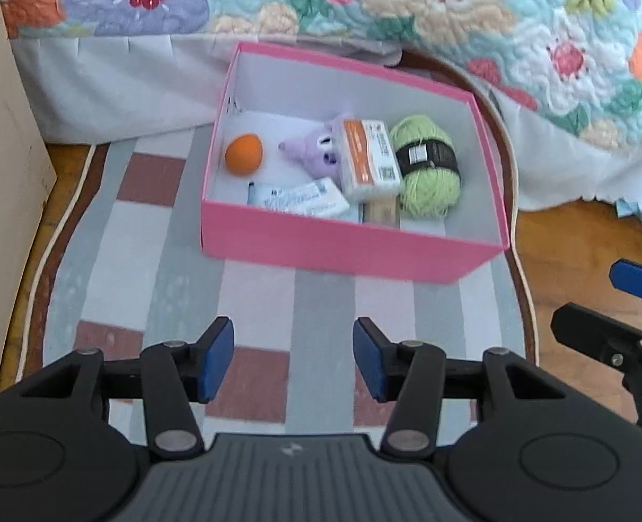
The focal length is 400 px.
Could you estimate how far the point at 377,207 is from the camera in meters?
0.422

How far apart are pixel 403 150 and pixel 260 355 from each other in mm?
275

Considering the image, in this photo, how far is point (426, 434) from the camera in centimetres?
6.5

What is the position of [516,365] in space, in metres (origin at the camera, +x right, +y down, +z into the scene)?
(0.049, 0.026, 0.088)

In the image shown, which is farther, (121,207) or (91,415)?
(121,207)

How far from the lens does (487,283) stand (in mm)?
465

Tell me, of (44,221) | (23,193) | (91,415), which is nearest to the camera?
(91,415)

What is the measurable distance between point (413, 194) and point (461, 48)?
18.3 cm

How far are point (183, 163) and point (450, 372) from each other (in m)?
0.404

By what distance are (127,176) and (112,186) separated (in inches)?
0.81

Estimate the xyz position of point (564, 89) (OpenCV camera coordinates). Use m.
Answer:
(0.290, -0.192, 0.367)

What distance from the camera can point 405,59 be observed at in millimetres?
457

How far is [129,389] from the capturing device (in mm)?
87

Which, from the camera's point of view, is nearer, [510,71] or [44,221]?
[44,221]

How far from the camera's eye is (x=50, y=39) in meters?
0.281

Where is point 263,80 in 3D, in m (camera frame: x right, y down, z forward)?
(-0.064, -0.206, 0.419)

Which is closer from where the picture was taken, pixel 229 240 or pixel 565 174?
pixel 229 240

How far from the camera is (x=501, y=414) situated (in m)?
0.068

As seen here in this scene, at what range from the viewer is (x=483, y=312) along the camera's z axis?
44.4cm

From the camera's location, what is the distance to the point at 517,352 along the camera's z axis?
1.422 ft

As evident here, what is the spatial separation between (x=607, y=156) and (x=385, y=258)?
0.366 meters

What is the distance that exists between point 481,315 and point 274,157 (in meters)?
0.307

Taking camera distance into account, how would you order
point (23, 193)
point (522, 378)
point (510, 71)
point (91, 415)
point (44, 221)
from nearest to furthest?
point (91, 415) → point (522, 378) → point (23, 193) → point (44, 221) → point (510, 71)
